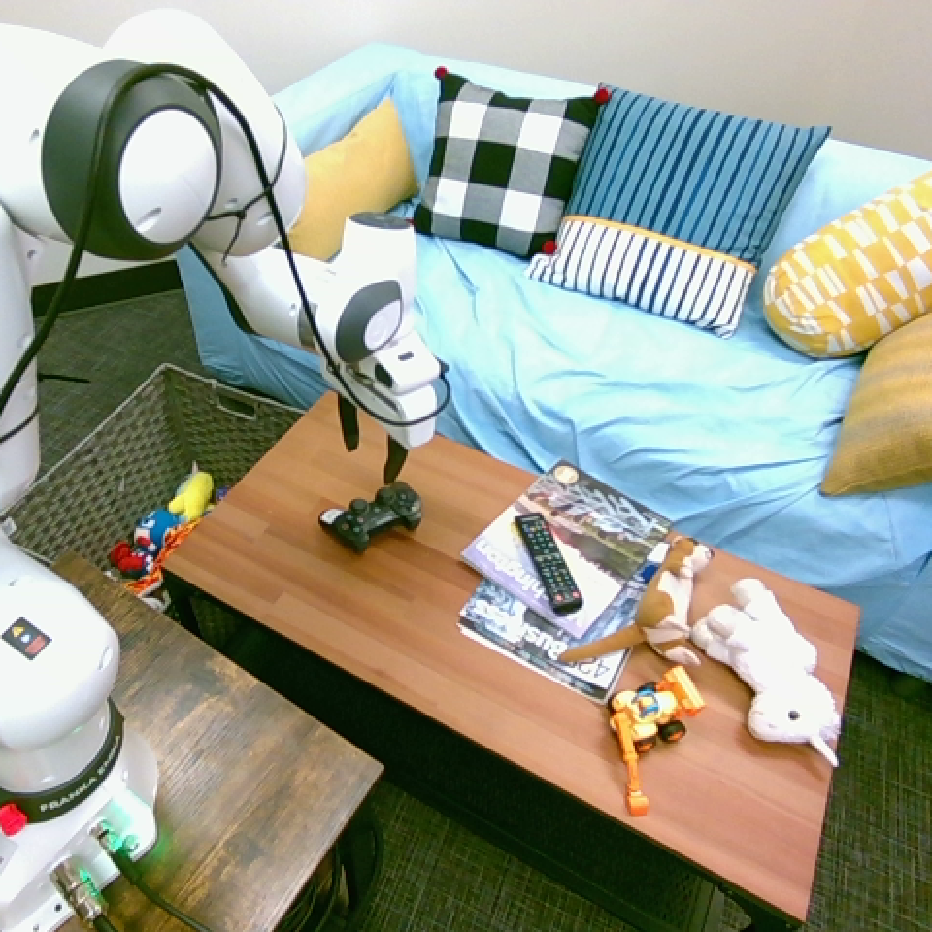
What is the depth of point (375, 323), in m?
0.836
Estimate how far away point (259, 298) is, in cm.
85.2
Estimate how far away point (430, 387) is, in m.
0.947
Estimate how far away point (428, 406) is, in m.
0.950
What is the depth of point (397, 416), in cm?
97.1
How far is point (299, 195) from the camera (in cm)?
63.1
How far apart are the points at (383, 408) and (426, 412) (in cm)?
6.4
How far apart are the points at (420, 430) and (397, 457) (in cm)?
8.7
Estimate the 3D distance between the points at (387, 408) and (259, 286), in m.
0.229
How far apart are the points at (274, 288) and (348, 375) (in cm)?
21.3
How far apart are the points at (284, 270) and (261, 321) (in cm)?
6.0
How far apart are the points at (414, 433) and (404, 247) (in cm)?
22.0
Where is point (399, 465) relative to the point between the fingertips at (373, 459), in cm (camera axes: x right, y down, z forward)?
3.3, 0.8, -4.7
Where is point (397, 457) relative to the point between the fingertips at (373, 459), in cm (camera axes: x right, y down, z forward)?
3.0, -0.2, -6.5
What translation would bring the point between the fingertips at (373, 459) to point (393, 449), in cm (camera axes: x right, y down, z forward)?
2.4, -1.2, -7.8
